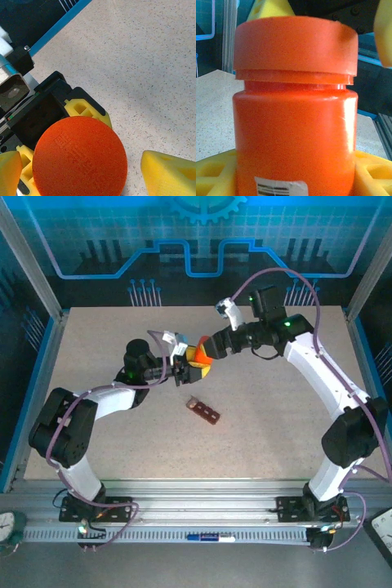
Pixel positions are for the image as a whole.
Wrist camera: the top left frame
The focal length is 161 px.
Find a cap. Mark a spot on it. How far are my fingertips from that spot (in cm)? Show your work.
Where the fingertips would meet: pixel (81, 159), depth ≈ 9.3 cm
Cap: pixel (80, 157), depth ≈ 8.1 cm
Ahead = object depth - fingertip depth = 8.1 - 9.3 = -1.2 cm
Right of the fingertips ≈ -0.1 cm
Down from the fingertips ≈ -0.5 cm
Straight-line distance = √(ahead² + right² + down²) = √((-1.2)² + (-0.1)² + (-0.5)²) = 1.3 cm
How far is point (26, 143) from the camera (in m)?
0.157
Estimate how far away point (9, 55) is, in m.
0.117
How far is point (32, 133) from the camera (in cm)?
17.0
